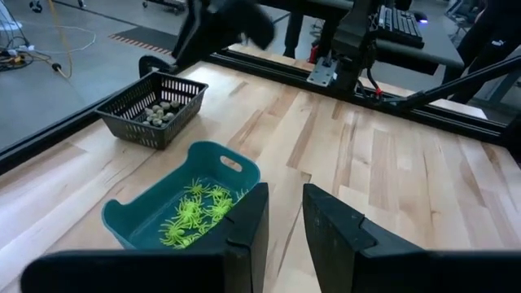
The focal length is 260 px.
Depth aside, aligning with the teal bin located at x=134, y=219 needs a move of 14.8 centimetres to the left and 11.2 centimetres down.
The side-to-side move that centers the gripper on the larger spider located at x=196, y=190 is 9.6 centimetres to the left.
In the gripper's forward direction, the gap from the tips to the teal bin measures 14.2 centimetres.
